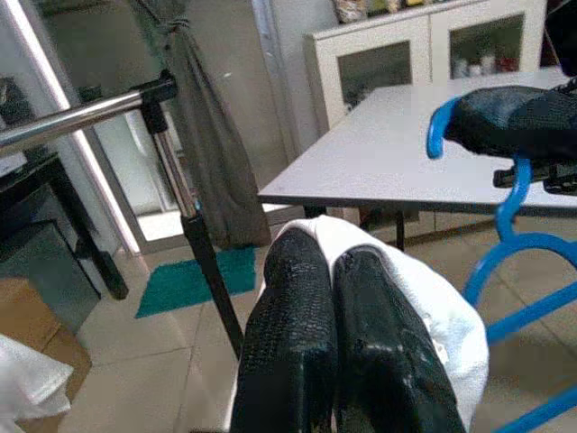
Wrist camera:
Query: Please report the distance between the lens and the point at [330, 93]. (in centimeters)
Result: 121.8 centimeters
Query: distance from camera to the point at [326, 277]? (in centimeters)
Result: 7.5 centimeters
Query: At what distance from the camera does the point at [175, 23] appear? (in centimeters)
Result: 133.5 centimeters
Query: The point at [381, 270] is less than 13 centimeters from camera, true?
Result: Yes
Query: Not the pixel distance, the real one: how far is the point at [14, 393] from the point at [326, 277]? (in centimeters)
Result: 54.7 centimeters
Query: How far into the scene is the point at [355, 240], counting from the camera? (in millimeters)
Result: 83 millimeters
